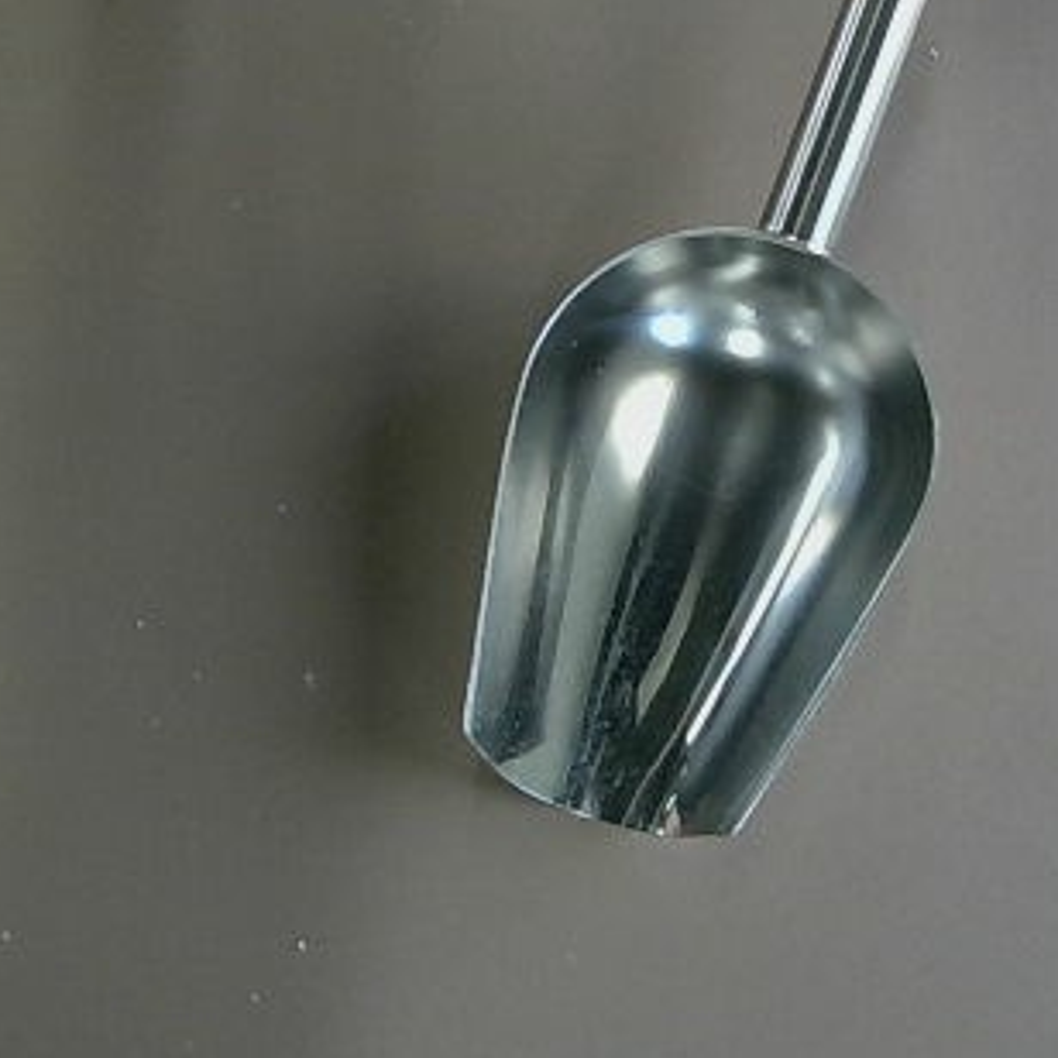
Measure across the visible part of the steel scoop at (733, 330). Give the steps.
Real size ≈ 8.2 cm
Edge pixels: (572, 290), (922, 378)
Size in the image = √((922 − 572)² + (378 − 290)²) = 361 px
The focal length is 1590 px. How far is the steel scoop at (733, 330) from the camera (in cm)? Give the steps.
Depth = focal length × real size / size in the image = 1590 × 8.2 / 361 = 36.1 cm
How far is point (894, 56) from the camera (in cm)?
36.3
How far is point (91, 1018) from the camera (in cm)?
37.9
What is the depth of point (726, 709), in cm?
37.3
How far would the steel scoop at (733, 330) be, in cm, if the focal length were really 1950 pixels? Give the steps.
Depth = focal length × real size / size in the image = 1950 × 8.2 / 361 = 44.3 cm
